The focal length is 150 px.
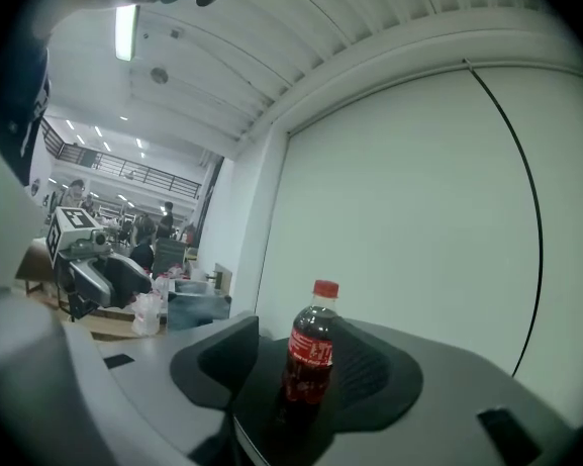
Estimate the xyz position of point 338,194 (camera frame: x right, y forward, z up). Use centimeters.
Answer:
(29.6, 92.2, 24.3)

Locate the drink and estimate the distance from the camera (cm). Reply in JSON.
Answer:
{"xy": [311, 350], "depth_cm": 13.5}

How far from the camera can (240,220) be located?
142.7cm

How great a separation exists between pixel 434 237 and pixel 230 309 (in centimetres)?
146.6

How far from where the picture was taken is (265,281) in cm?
129.8

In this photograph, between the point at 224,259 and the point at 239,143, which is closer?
the point at 224,259

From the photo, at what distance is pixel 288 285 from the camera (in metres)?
1.068

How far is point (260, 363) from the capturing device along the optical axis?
0.196 m

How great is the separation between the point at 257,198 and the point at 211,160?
5748 mm

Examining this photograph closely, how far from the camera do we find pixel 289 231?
1.197m

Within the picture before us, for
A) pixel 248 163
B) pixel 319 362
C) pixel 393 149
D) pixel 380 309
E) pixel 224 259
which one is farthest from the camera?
pixel 248 163

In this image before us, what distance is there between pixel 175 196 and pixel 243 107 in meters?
5.728

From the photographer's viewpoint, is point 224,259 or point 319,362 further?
point 224,259

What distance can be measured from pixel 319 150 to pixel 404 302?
118.3cm

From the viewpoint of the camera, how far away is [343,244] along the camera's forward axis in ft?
2.705

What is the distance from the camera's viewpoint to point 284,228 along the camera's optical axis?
4.123ft

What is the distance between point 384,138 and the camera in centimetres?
75.1

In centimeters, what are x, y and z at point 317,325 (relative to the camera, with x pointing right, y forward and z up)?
(2.8, 14.6, -10.0)
